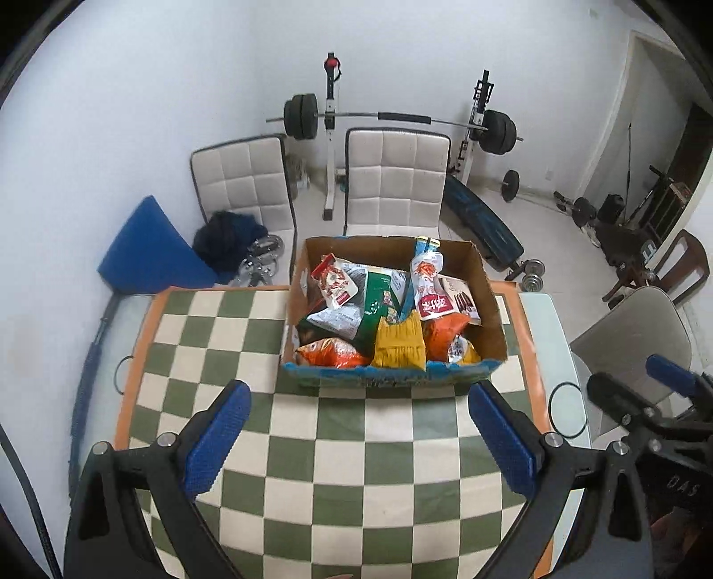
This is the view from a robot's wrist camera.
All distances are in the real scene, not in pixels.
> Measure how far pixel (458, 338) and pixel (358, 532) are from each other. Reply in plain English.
The distance separating pixel (458, 338) and pixel (358, 532) is roughly 0.368 m.
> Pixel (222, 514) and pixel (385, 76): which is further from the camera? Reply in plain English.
Of pixel (222, 514) and pixel (385, 76), the camera is farther from pixel (385, 76).
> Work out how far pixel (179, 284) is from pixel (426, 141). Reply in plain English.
The 3D distance between pixel (179, 284) and pixel (426, 141) comes to 0.999 m.
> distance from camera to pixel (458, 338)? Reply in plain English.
Pixel (458, 338) sits 0.452 m from the camera.
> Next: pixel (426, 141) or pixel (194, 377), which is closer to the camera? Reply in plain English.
In the depth comparison of pixel (426, 141) and pixel (194, 377), the closer one is pixel (194, 377).
